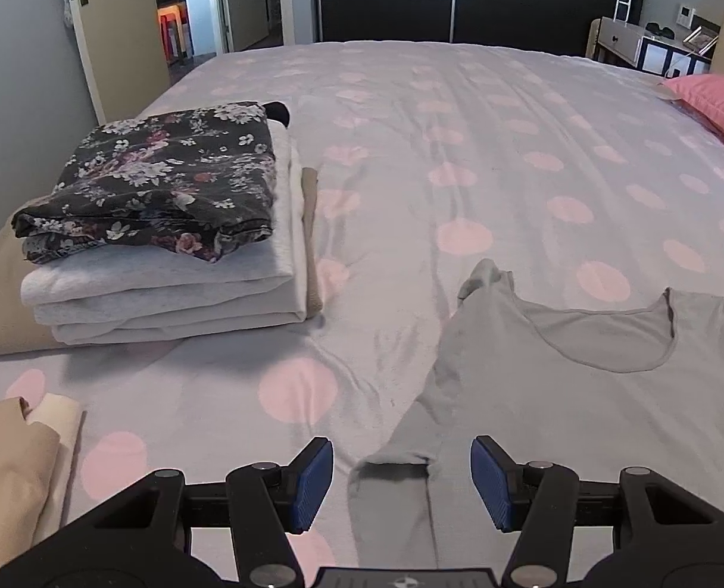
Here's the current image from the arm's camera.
1. Tell me if the surface at x=296, y=243 is nearer to the camera than 0.25 m.
No.
2. Depth to the surface at x=148, y=495, please.
0.09 m.
3. Please estimate how far the grey shirt near x=610, y=407 lies from the spotted bedsheet near x=462, y=139.
0.56 m.
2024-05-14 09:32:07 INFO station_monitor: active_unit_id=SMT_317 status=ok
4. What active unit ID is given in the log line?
SMT_317
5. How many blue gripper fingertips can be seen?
Two
6. Is the distance from the camera to the grey shirt near x=610, y=407 greater than the distance to the spotted bedsheet near x=462, y=139?
No.
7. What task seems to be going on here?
Folding clothes
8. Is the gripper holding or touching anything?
The gripper's jaws are open and do not appear to be holding anything.
